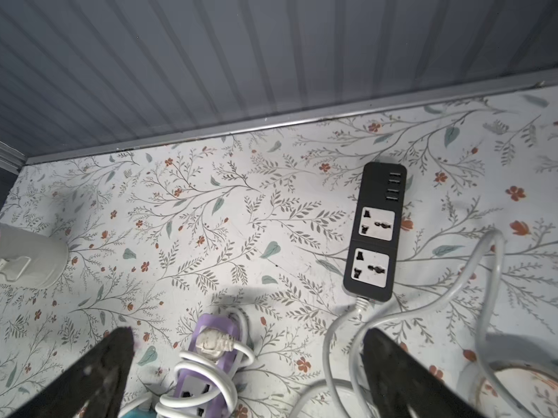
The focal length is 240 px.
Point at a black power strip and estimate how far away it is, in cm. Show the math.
Pixel: (373, 246)
Edge pixels: (366, 297), (383, 163)
Size in pixels = √((383 − 366)² + (297 − 163)²) = 135 px
Physical size ≈ 15.6 cm
Distance = focal length × physical size / size in pixels = 240 × 15.6 / 135 = 27.7 cm
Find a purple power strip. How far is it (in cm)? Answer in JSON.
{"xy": [209, 322], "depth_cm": 29.0}
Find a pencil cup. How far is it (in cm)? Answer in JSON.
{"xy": [26, 262], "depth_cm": 39.5}
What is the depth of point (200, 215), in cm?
39.9
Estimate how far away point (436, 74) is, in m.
0.350
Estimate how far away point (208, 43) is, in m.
0.344
